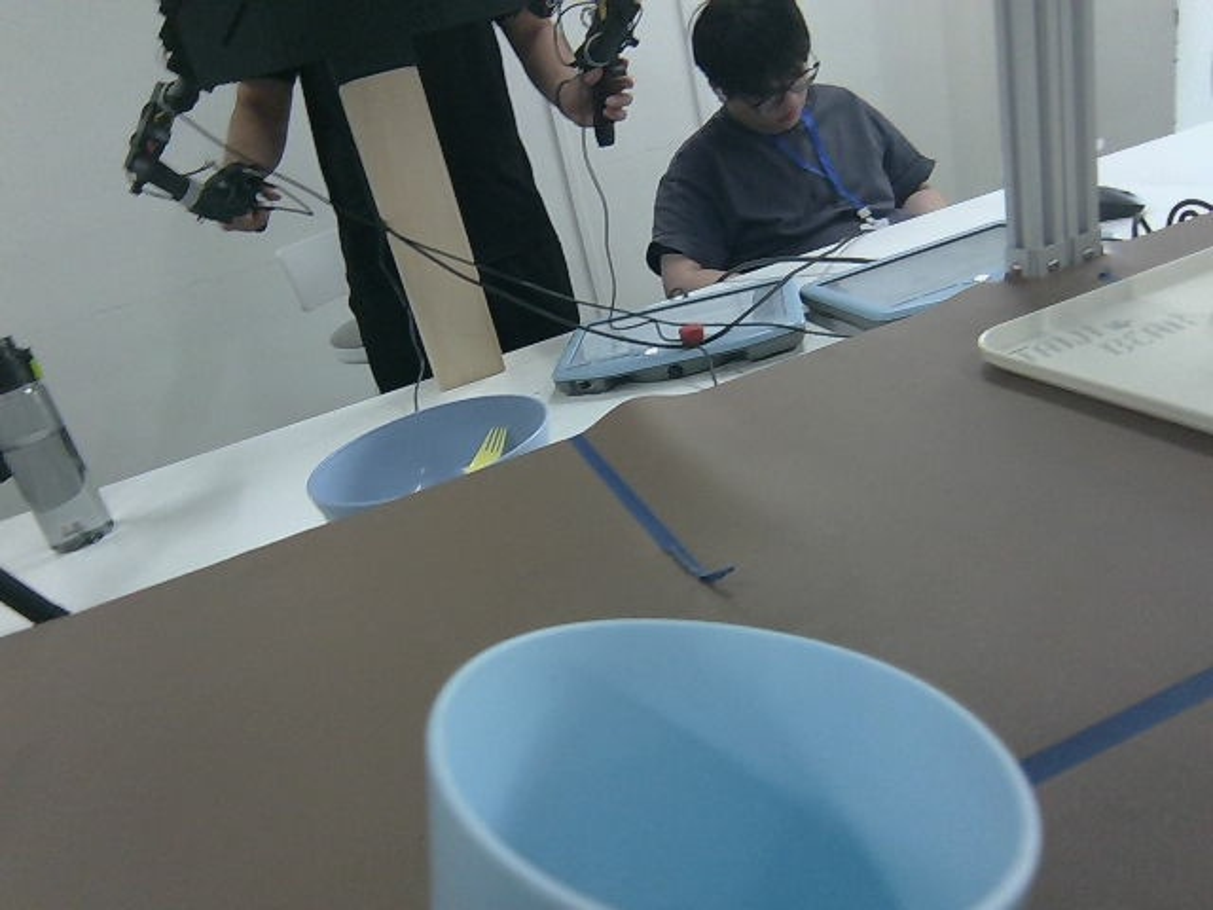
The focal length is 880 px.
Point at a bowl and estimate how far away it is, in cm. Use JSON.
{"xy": [423, 450], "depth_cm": 82.4}
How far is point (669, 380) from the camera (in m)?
0.954
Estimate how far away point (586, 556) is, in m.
0.500
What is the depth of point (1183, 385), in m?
0.479
